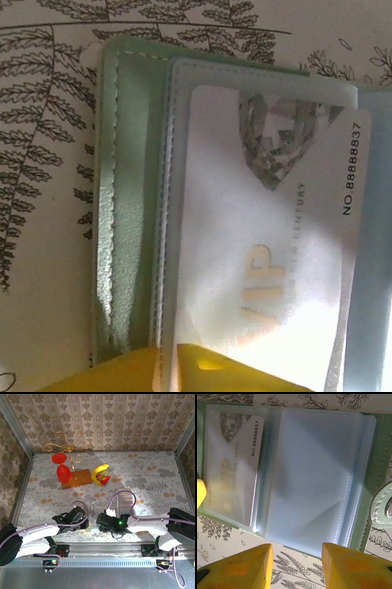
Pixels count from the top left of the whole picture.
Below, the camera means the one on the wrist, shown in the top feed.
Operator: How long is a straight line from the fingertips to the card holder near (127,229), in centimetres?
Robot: approx 3.4 centimetres
